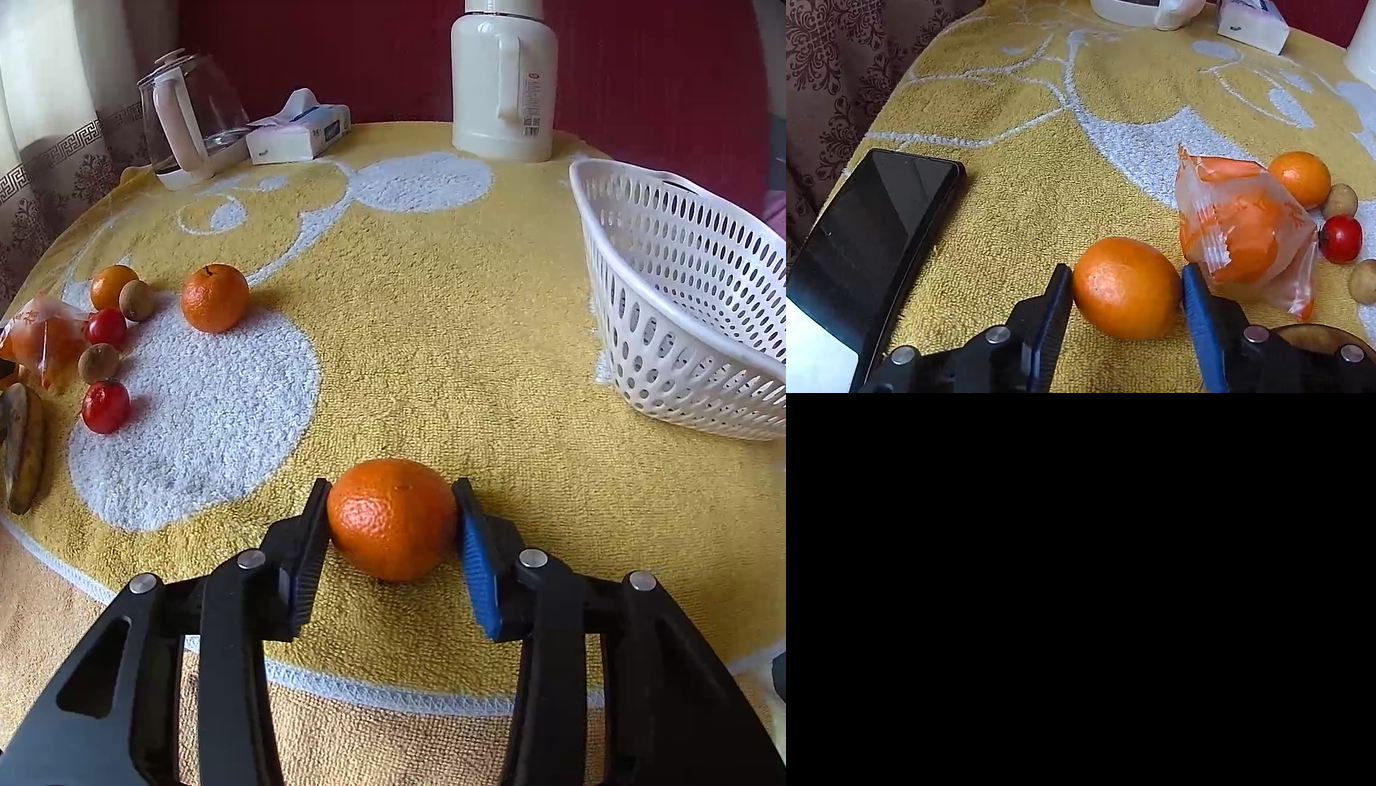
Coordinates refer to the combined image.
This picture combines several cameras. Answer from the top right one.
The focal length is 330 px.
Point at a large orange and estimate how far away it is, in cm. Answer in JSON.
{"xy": [1127, 288], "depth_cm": 10.4}
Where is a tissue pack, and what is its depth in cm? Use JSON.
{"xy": [1251, 15], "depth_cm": 35.9}
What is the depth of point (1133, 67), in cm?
27.6
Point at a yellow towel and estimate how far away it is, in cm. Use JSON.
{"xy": [1044, 91], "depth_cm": 23.4}
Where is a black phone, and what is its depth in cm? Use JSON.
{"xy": [857, 278], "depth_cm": 10.6}
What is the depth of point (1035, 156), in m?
0.189
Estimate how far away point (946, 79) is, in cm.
22.7
